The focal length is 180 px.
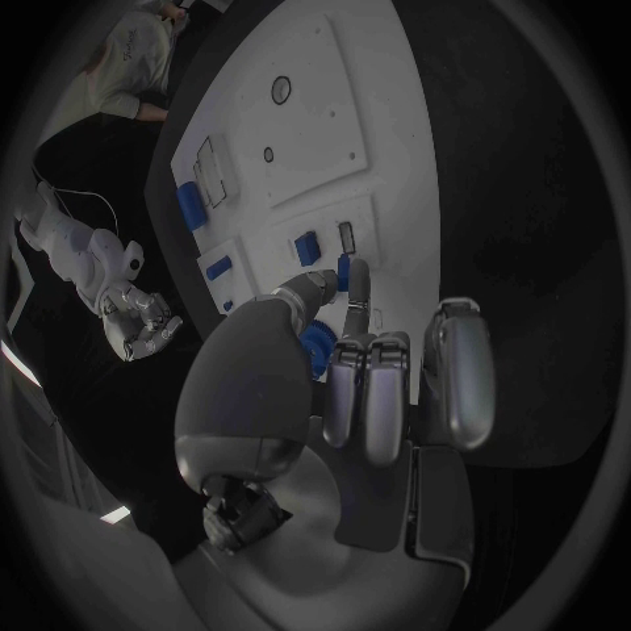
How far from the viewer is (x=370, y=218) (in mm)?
127

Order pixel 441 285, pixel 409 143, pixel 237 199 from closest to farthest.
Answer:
1. pixel 409 143
2. pixel 441 285
3. pixel 237 199

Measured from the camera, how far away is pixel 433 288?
0.133m

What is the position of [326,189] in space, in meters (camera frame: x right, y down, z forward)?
(0.007, -0.088, 0.139)

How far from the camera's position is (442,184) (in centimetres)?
9.6

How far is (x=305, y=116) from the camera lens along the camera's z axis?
4.21 inches

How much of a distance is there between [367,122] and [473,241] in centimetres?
10.7

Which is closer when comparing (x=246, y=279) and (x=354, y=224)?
(x=354, y=224)

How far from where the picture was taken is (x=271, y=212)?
17.8cm

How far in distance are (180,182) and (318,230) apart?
0.954ft

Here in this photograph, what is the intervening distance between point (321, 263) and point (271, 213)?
7.3 centimetres

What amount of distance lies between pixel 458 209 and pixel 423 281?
0.182 feet

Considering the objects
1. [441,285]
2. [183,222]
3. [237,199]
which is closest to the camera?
[441,285]

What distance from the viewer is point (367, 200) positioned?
0.121 meters

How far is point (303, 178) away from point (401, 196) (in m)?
0.082

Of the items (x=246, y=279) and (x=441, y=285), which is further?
(x=246, y=279)

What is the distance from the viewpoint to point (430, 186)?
99 mm

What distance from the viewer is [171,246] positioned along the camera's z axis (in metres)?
0.386

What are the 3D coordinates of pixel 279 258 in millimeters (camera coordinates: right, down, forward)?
(-44, -53, 195)

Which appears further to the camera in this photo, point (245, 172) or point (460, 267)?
point (245, 172)

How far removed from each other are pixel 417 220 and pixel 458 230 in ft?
0.111

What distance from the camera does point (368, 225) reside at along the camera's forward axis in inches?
5.11

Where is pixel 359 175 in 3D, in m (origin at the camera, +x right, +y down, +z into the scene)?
(0.032, -0.089, 0.121)
